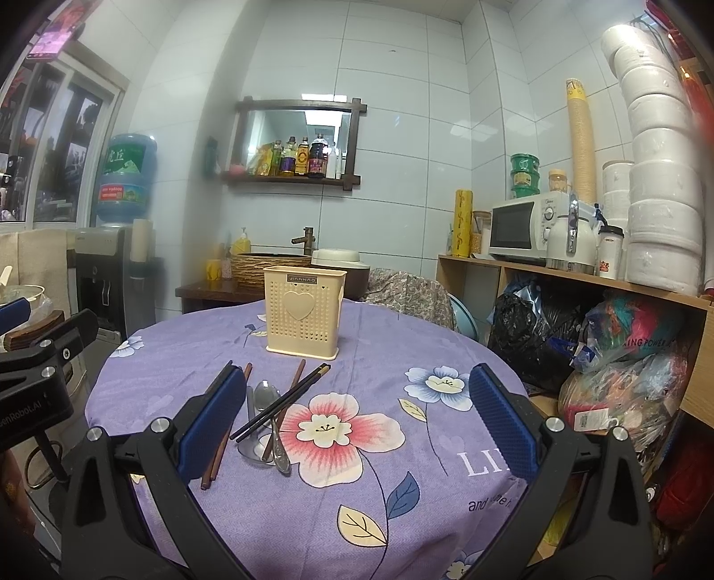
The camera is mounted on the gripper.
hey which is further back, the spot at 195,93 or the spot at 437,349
The spot at 195,93
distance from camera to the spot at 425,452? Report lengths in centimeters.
24.6 cm
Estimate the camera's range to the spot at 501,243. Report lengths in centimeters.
106.0 cm
